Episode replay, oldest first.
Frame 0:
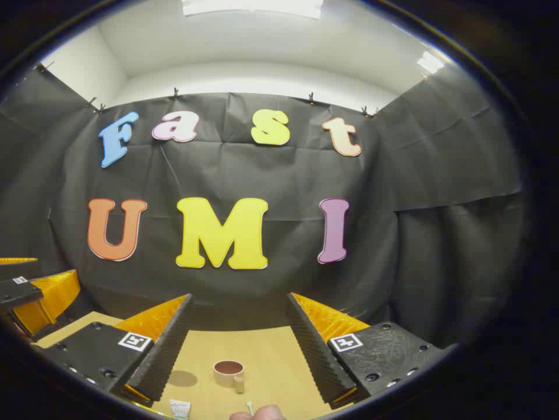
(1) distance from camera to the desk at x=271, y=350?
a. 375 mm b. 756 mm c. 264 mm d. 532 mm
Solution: d.
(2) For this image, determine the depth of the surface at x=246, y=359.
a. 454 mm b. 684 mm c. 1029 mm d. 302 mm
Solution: a.
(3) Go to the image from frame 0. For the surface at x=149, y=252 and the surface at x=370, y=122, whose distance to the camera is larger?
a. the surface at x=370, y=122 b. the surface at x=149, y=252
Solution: a.
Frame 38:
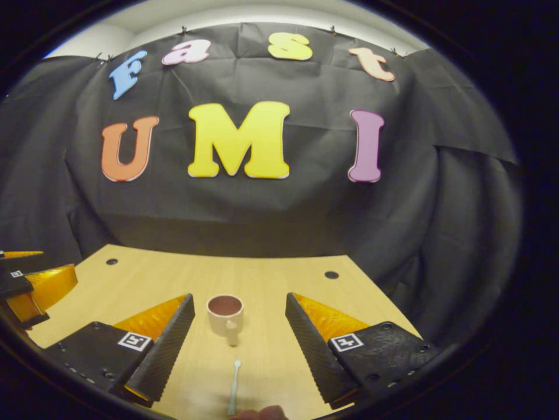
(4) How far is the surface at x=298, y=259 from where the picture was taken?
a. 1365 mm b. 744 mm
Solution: b.
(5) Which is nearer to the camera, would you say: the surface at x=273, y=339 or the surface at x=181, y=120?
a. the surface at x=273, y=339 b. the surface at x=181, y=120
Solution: a.
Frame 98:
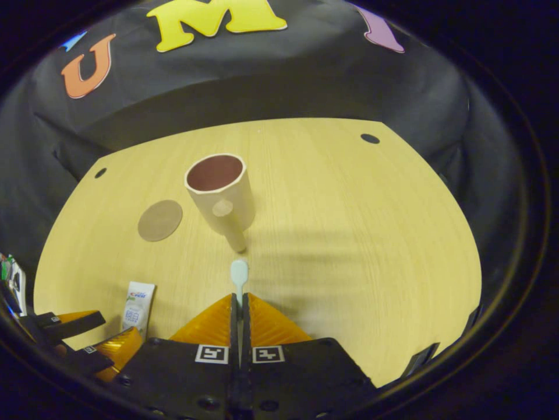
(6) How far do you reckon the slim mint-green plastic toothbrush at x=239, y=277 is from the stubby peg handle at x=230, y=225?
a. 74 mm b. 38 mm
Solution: a.
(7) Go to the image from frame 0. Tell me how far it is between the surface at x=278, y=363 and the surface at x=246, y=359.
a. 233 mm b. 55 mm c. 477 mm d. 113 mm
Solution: d.
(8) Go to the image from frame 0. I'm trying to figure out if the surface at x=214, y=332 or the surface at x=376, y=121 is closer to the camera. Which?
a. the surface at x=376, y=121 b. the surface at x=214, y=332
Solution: b.
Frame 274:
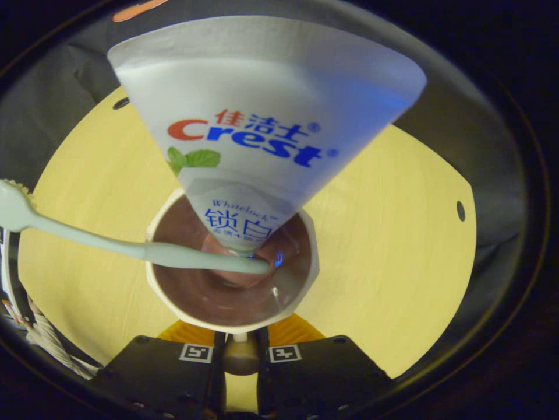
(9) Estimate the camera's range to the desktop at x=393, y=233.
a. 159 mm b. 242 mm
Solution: b.
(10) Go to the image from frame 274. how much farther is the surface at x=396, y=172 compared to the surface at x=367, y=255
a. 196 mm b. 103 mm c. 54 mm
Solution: c.
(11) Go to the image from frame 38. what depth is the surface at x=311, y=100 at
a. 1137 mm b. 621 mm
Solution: b.
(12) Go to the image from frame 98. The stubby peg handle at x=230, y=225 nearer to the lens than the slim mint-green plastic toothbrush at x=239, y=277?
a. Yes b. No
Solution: b.
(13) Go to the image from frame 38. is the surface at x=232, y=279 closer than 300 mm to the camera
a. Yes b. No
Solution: b.
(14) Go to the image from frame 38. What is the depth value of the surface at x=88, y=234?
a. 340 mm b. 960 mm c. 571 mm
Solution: c.
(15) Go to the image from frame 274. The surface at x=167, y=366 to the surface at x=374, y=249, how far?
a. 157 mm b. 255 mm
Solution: b.
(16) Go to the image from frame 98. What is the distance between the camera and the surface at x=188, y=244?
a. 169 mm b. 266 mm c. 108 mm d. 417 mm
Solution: b.
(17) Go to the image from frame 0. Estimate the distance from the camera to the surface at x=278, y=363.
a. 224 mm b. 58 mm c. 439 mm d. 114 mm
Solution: c.
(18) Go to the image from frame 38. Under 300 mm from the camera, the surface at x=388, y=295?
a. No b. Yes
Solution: a.
